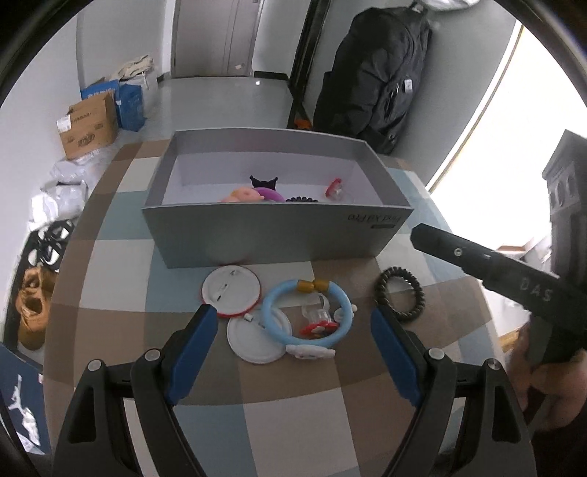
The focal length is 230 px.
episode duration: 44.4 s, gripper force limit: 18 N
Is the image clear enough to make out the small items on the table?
Yes, the tabletop items are reasonably sharp and well lit.
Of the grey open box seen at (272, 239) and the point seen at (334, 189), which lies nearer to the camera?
grey open box
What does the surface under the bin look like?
It's a table covered in a checked pattern of brown, blue-grey and off-white.
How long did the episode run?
The episode ran for 44.4 s.
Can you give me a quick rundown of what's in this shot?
A grey open bin with a few small items inside sits on a table, with several small round objects in front of it, including a blue ring and a black coiled band. Black gripper fingers come in from the bottom and right, and a hand is visible at the right edge. Behind the table there's a black backpack, some boxes and other clutter on the floor.
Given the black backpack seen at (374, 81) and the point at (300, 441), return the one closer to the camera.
point at (300, 441)
